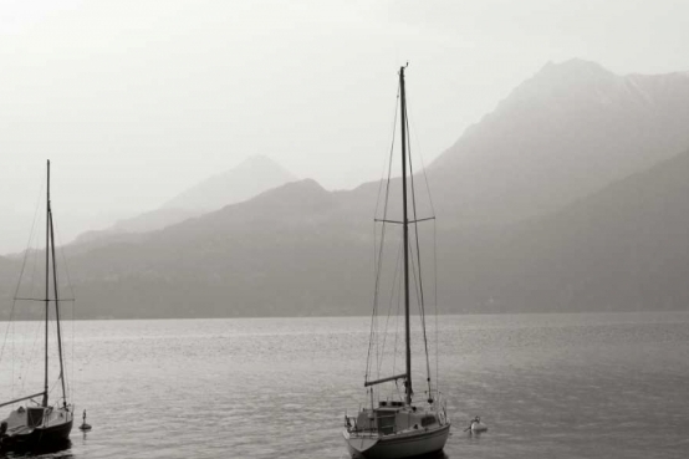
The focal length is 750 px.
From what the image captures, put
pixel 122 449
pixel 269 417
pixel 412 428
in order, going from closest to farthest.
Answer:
pixel 412 428, pixel 122 449, pixel 269 417

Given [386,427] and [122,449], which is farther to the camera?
[122,449]

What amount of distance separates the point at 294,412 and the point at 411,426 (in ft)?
94.0

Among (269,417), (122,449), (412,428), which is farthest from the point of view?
(269,417)

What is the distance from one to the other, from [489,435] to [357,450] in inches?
644

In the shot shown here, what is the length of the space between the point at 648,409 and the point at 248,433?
37574mm

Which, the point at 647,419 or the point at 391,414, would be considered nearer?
the point at 391,414

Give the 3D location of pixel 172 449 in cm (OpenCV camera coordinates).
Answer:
(-1271, 1635, 5622)

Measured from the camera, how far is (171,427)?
220 ft

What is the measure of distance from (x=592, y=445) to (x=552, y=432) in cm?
608

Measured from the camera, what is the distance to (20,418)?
58.4m

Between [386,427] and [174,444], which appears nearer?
[386,427]

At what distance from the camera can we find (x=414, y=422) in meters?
47.8

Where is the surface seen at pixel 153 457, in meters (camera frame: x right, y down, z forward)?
(-13.44, 16.12, 53.67)

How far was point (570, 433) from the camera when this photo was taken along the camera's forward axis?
5829 cm

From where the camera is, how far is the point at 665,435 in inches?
2223

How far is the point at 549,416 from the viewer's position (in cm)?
6746

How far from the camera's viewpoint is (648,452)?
50.7 m

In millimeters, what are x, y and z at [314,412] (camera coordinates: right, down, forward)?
(-2964, 18044, 73963)

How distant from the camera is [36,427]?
2222 inches

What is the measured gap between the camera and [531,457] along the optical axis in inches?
1972

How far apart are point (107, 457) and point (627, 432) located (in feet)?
130

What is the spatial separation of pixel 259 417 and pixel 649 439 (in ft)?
117
